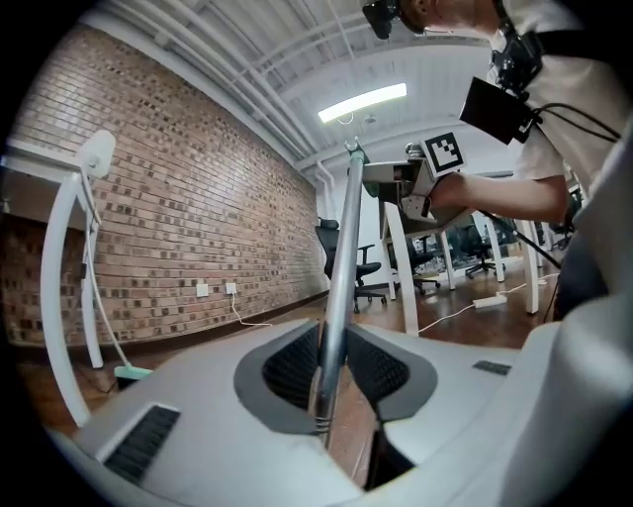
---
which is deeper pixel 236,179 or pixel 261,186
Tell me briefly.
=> Pixel 261,186, by depth.
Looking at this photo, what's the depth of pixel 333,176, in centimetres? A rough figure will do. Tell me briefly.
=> The camera is 295 cm from pixel 333,176.
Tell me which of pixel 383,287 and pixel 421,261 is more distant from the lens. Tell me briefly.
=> The more distant is pixel 383,287.
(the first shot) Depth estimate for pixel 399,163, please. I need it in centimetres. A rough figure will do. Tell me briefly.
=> Pixel 399,163 sits about 21 cm away.
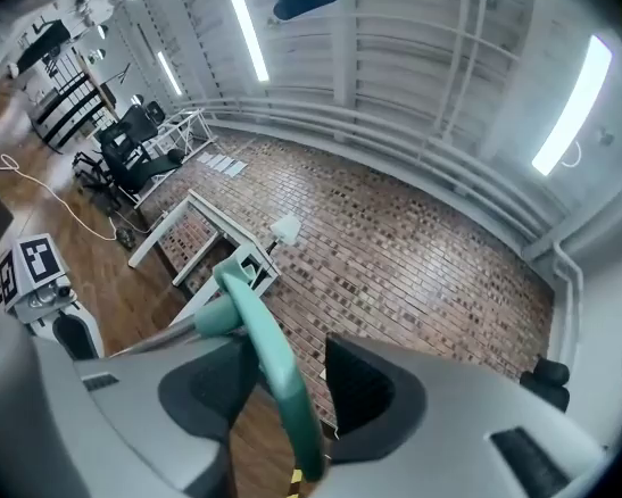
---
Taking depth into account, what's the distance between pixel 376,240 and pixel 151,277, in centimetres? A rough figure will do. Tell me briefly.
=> They're about 191 cm apart.
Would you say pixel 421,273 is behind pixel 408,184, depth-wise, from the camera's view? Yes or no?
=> No
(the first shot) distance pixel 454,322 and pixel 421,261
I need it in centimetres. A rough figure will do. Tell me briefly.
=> That's roughly 142 cm.
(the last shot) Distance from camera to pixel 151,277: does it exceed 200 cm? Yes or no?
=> No
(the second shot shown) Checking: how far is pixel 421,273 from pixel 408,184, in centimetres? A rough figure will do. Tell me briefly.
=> About 101 cm, straight-line.
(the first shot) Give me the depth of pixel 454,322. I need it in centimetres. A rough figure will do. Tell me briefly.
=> Looks like 67 cm.
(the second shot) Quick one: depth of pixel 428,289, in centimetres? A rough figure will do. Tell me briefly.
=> 123 cm from the camera.
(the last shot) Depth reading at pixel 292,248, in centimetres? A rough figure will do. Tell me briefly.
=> 145 cm.
